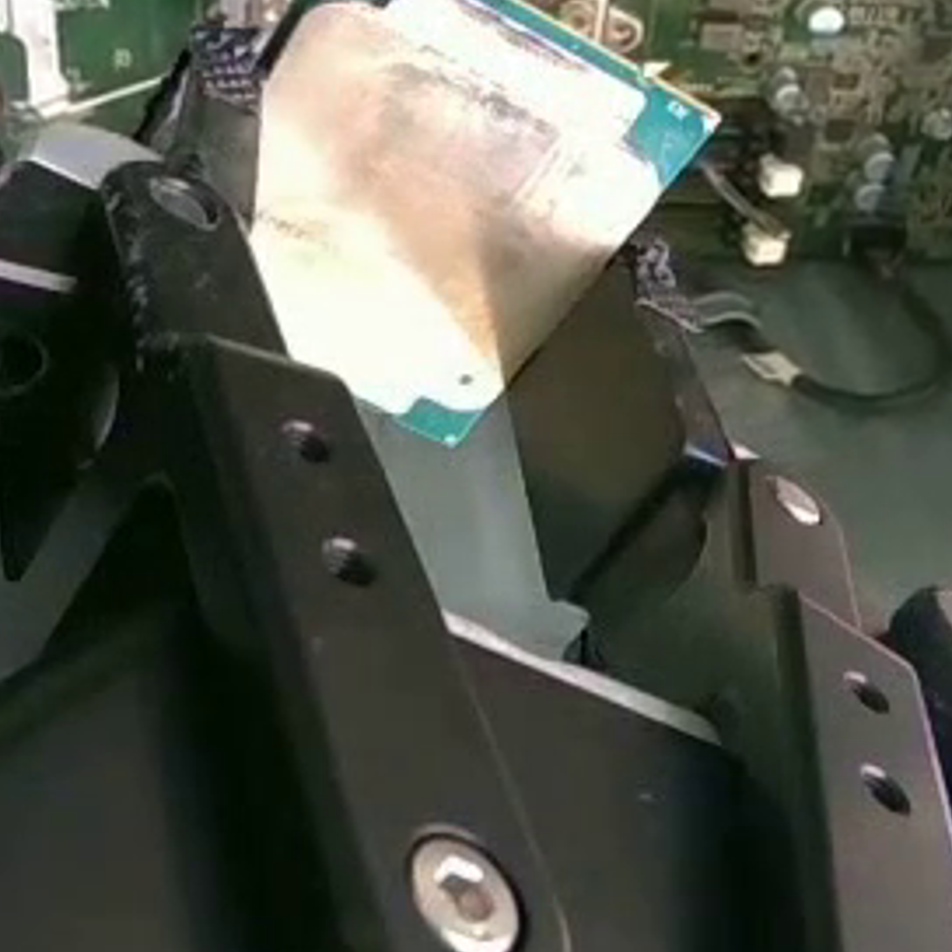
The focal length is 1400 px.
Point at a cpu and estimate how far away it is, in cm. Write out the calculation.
Location: (488, 162)
Endpoints: (261, 93), (587, 284)
Apparent size = sqrt((587 - 261)^2 + (284 - 93)^2) = 378 px
Actual size ≈ 3.9 cm
Depth = focal length * actual size / apparent size = 1400 * 3.9 / 378 = 14.4 cm
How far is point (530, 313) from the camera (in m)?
0.144
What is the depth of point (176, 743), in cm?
7.1
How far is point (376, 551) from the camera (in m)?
0.081
